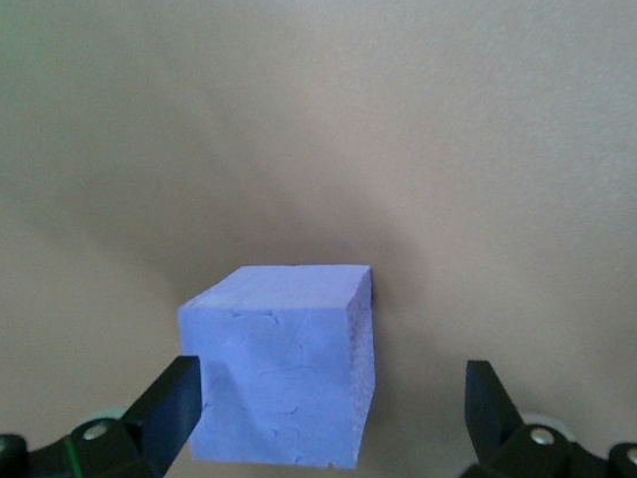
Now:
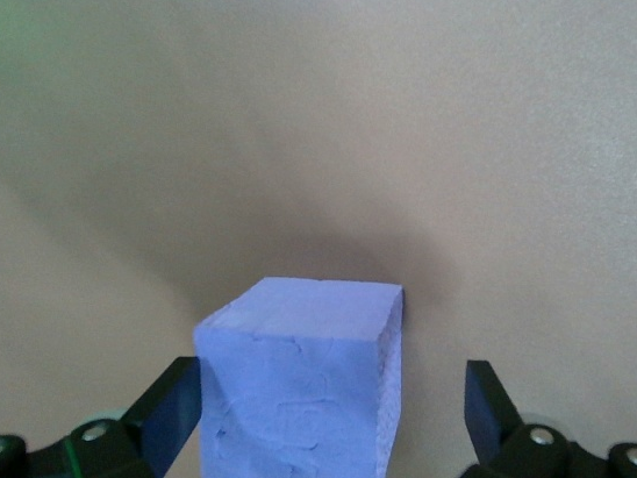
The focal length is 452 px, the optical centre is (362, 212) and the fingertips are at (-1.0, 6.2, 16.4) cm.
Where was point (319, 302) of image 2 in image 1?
[293, 283]
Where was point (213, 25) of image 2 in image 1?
[188, 29]
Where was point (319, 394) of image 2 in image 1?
[296, 361]
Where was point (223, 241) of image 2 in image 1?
[204, 235]
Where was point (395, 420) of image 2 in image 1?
[370, 390]
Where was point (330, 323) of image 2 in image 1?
[304, 298]
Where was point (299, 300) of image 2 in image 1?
[275, 282]
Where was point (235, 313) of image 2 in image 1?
[215, 295]
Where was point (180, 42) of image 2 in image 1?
[158, 46]
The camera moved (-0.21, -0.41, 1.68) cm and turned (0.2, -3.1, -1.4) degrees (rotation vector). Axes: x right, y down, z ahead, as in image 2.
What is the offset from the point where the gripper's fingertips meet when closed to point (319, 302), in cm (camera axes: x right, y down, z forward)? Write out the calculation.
Same point in image 1: (293, 283)
Lens distortion: small
Corrected for the turn = (293, 283) rotated by (-0.2, 3.1, 1.4) degrees = (316, 283)
Shift in y = 283 - 302 = -19 px
Pixels from centre = 283 - 212 = 71 px
Depth = (focal length × move down - pixels from centre × move ahead) / shift = (452 × (-0.41) - 71 × 1.68) / (-19) = (-185.32 - 119.28) / (-19) = -304.6 / (-19) = 16.0 cm
Right of the camera = (x - centre x) × depth / focal length = (319 - 362) × 16.0 / 452 = -1.5 cm
Down from the camera = (y - centre y) × depth / focal length = (302 - 212) × 16.0 / 452 = 3.2 cm
Offset = (right, down, depth) - fingertips = (-1.5, 3.2, 16.0) - (-1.0, 6.2, 16.4) = (-0.5, -3.0, -0.4) cm
Between the fingers? no
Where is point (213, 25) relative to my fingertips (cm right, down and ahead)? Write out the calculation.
Same point in image 1: (188, 29)
Lens distortion: small
Corrected for the turn = (188, 29) rotated by (-0.2, 3.1, 1.4) degrees = (220, 30)
Shift in x = 220 - 213 = 7 px, too small to triangulate
Estimated depth ≈ 17.7 cm
Right of the camera = (x - centre x) × depth / focal length = (213 - 362) × 17.7 / 452 = -5.8 cm
Down from the camera = (y - centre y) × depth / focal length = (25 - 212) × 17.7 / 452 = -7.3 cm
Offset = (right, down, depth) - fingertips = (-5.8, -7.3, 17.7) - (-1.0, 6.2, 16.4) = (-4.8, -13.5, 1.3) cm
Between the fingers? no
